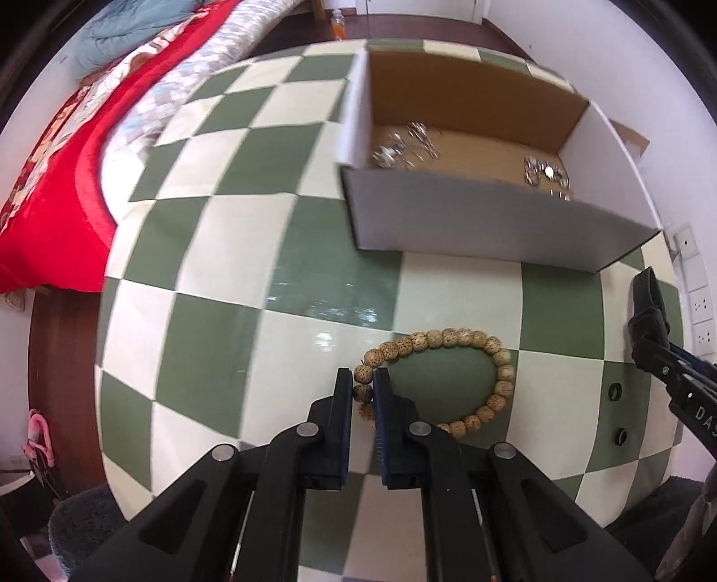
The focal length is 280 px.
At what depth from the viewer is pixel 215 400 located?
0.143 metres

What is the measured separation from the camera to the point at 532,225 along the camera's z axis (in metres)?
0.115

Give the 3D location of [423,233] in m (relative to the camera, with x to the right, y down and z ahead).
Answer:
(0.033, -0.037, 0.140)

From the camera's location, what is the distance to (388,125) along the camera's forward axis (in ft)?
0.597

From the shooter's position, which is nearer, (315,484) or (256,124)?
(315,484)

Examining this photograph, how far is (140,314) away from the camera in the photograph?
160 mm

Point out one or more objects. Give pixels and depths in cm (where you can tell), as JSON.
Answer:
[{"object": "open cardboard box", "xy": [493, 223], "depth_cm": 12.1}, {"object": "wooden bead bracelet", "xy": [466, 353]}, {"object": "green-and-cream checkered table", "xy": [215, 323], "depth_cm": 15.4}, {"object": "red-covered bed", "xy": [67, 148]}]

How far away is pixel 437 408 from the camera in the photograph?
13.5 centimetres

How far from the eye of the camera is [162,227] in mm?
178

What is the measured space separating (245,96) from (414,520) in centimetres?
39.4

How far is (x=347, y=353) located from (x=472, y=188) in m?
0.102

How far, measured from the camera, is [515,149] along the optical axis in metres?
0.174

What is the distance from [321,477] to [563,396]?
0.152m

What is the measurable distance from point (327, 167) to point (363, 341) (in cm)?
12.4

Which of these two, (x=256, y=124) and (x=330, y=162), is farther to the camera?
(x=256, y=124)

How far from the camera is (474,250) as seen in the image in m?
0.149

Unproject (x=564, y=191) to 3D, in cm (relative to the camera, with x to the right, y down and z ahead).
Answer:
(16.3, -9.0, 16.2)

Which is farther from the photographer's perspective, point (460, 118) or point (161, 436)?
point (460, 118)
